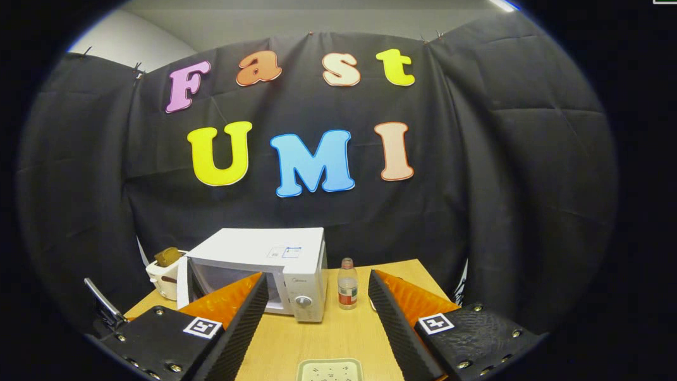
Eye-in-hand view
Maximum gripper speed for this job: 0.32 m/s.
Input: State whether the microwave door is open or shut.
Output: Shut
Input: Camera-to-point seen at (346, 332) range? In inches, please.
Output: about 17.4 inches
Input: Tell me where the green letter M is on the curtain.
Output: The letter M is blue, not green, and it is in the lower row between the U and the I.
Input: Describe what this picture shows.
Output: A fisheye view past two black and orange gripper fingers shows a wooden table with a white microwave and a bottle, in front of a black curtain with colourful letters on it.
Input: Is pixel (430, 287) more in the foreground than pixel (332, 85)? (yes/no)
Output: yes
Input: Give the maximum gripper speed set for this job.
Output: 0.32 m/s
